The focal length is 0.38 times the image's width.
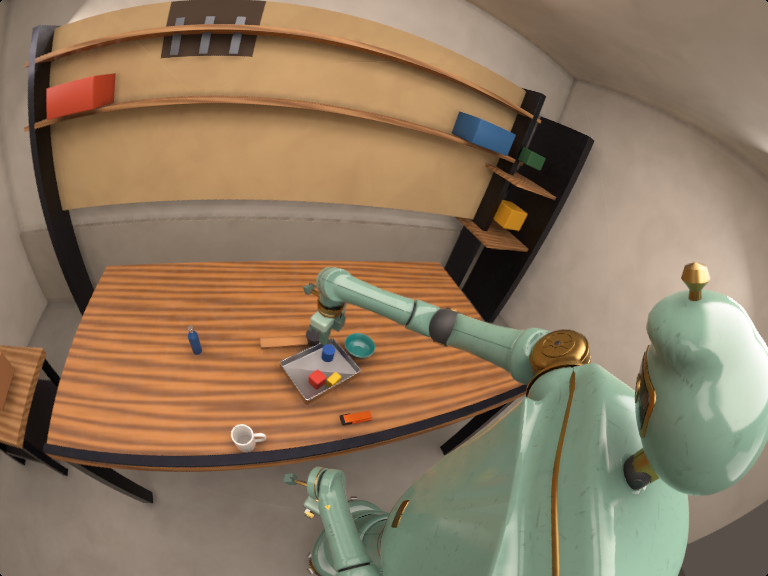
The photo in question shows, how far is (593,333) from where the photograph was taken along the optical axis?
2.05 meters

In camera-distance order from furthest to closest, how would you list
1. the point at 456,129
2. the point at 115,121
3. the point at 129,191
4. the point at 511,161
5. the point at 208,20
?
the point at 511,161, the point at 456,129, the point at 129,191, the point at 115,121, the point at 208,20

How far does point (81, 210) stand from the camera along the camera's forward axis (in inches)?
47.75

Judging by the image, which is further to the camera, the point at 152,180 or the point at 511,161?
the point at 511,161

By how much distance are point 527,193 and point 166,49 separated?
2946mm

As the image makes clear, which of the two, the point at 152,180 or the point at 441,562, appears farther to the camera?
the point at 152,180

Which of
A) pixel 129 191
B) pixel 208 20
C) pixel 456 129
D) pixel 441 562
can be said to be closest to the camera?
pixel 441 562

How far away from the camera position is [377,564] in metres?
0.55

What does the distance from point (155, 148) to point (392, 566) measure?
6.745 feet

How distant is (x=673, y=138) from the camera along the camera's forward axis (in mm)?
1180

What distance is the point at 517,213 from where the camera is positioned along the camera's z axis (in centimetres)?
217.2

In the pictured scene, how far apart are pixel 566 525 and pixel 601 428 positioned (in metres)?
0.10

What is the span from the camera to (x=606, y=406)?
8.82 inches

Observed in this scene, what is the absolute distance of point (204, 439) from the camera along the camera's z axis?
671 millimetres

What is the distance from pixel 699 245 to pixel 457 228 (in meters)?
2.20

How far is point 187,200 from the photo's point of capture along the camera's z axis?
5.283 ft

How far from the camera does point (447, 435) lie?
1806 millimetres

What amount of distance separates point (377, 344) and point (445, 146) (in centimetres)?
152.9

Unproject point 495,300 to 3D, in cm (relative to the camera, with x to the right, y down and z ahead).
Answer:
(114.3, 12.8, 280.6)

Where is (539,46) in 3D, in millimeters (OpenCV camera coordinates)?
(1289, -2001, 1542)

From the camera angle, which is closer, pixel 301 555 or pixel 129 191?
pixel 301 555

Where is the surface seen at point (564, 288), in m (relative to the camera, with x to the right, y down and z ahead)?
(1.694, 0.005, 2.344)

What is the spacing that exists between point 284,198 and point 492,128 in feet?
4.80
